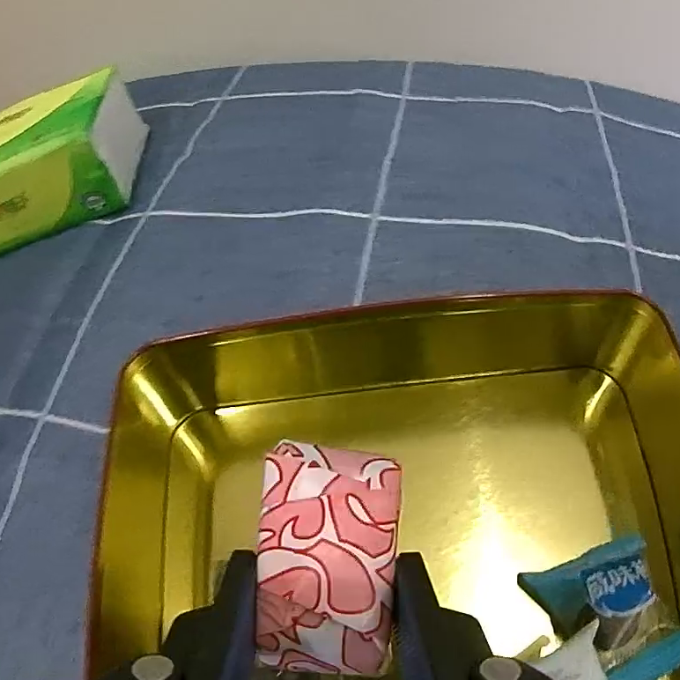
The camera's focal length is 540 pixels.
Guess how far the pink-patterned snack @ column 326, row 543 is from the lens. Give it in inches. 4.5 inches from the camera.
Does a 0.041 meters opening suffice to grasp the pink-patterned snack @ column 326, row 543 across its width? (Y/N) Y
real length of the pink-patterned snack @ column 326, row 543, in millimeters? That's around 50 millimeters.
